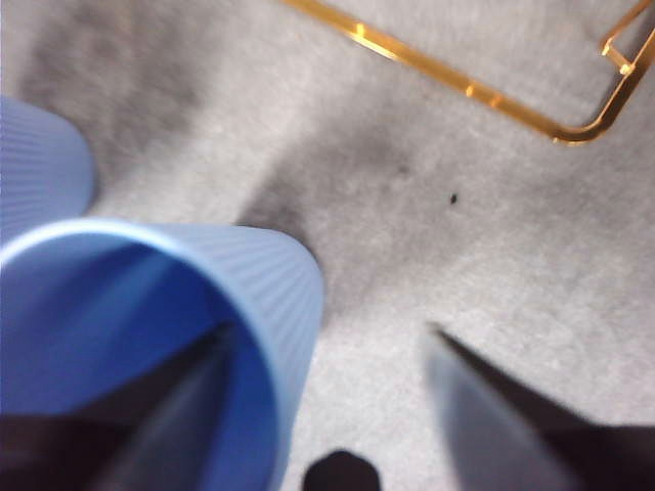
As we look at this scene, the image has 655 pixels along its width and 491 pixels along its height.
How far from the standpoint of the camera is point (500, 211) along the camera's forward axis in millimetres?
185

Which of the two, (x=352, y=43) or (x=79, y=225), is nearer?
(x=79, y=225)

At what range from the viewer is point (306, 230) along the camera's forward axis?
0.652 feet

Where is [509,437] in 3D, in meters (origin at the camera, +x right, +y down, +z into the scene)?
(0.032, 0.035, 0.085)

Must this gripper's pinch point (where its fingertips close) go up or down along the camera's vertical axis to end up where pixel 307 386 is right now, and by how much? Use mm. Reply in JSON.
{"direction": "down", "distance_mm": 35}

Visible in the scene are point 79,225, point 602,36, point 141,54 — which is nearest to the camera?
point 79,225

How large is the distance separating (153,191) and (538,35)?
170 millimetres

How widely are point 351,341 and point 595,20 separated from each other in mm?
156

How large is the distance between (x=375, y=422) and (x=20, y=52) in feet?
0.758

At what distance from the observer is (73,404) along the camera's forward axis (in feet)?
0.439

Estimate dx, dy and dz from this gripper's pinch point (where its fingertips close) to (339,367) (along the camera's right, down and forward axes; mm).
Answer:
(1, 26, 82)

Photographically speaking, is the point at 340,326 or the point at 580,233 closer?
the point at 580,233

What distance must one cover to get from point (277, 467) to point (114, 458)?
35 millimetres

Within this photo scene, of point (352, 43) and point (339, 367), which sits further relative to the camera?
point (339, 367)

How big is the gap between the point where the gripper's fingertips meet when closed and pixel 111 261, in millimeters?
75

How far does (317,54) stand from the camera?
0.187 metres

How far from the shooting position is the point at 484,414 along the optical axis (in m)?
0.094

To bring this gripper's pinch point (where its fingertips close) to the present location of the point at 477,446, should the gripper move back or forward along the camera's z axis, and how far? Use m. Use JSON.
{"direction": "back", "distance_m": 0.026}

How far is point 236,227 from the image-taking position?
16.9cm

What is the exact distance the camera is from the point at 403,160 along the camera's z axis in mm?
188

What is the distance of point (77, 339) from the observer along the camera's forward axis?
0.137 m

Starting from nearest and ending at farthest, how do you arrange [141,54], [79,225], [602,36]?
[79,225]
[602,36]
[141,54]

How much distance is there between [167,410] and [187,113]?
148 millimetres

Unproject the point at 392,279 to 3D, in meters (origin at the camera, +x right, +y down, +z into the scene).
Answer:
(0.024, 0.015, 0.196)

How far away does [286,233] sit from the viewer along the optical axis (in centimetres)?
20.0

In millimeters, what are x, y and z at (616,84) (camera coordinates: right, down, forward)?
(104, -59, 171)

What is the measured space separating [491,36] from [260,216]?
11.6 cm
